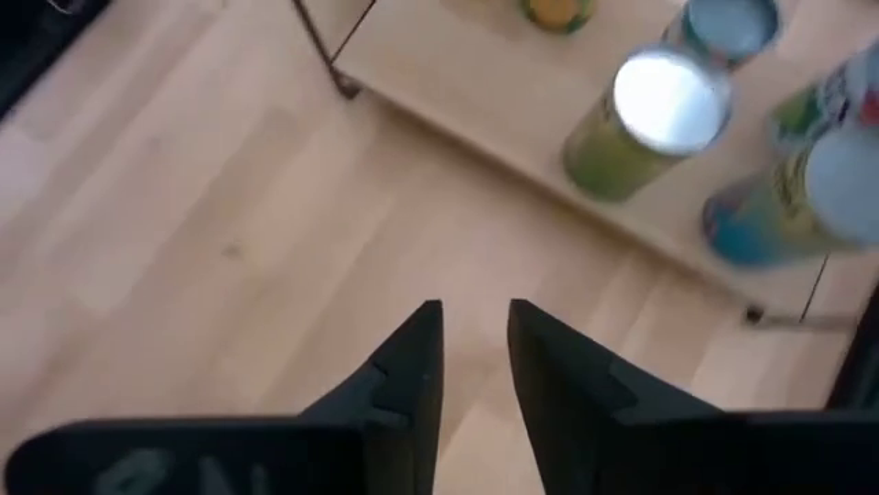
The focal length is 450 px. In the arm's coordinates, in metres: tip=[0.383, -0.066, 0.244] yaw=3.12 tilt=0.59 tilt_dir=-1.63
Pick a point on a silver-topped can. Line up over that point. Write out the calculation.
Silver-topped can: at (728, 29)
Where the gripper would land: (444, 346)
Gap right in the image ~ 0.189 m
Gap up in the image ~ 0.211 m
Image right, in the arm's axes = (cos(yaw), sin(yaw)) = (cos(3.12), sin(3.12)) = (-1.000, 0.022)
Image up, in the arm's axes = (-sin(yaw), cos(yaw)) = (-0.022, -1.000)
Move = gap right * image right + gap up * image up = 0.189 * (-1.000, 0.022) + 0.211 * (-0.022, -1.000) = (-0.194, -0.207) m
New position = tip + move = (0.383, -0.066) + (-0.194, -0.207) = (0.189, -0.273) m
Distance to move = sqrt((-0.194)**2 + (-0.207)**2) = 0.284 m
Lined up before the move (within 0.02 m)? 0.284 >= 0.02, so no
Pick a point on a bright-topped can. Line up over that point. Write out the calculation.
Bright-topped can: at (834, 103)
Where the gripper would land: (444, 346)
Gap right in the image ~ 0.249 m
Gap up in the image ~ 0.153 m
Image right, in the arm's axes = (cos(yaw), sin(yaw)) = (cos(3.12), sin(3.12)) = (-1.000, 0.022)
Image up, in the arm's axes = (-sin(yaw), cos(yaw)) = (-0.022, -1.000)
Move = gap right * image right + gap up * image up = 0.249 * (-1.000, 0.022) + 0.153 * (-0.022, -1.000) = (-0.252, -0.148) m
New position = tip + move = (0.383, -0.066) + (-0.252, -0.148) = (0.131, -0.214) m
Distance to move = sqrt((-0.252)**2 + (-0.148)**2) = 0.292 m
Lined up before the move (within 0.02 m)? 0.292 >= 0.02, so no
